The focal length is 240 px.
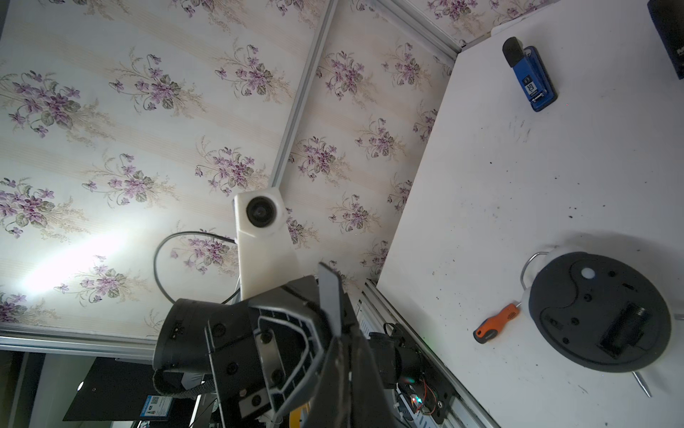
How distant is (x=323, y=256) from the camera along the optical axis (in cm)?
75.5

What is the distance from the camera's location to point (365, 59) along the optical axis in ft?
2.241

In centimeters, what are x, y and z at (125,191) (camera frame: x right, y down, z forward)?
(-50.0, -4.5, 54.7)

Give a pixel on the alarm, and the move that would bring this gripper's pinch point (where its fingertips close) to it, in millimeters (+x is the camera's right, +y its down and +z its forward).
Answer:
(599, 311), offset (280, 51, 168)

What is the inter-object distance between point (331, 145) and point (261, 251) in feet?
1.842

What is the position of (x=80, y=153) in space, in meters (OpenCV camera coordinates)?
(-0.559, -0.117, 0.506)

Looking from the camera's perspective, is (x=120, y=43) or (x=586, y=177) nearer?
(x=586, y=177)

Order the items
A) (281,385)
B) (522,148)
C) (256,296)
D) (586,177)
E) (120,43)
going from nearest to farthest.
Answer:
(281,385)
(256,296)
(586,177)
(522,148)
(120,43)

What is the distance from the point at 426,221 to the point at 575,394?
38.4 centimetres

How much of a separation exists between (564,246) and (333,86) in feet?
1.988

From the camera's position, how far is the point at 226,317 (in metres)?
0.156

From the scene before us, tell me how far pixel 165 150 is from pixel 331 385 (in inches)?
26.47

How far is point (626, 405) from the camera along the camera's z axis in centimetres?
26.2

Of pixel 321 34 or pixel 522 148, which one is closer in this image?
pixel 522 148

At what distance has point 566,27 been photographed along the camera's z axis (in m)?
0.437

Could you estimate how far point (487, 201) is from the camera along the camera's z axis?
0.483 meters

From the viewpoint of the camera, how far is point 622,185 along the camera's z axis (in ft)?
1.024

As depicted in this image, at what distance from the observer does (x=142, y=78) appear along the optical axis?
52.5 centimetres
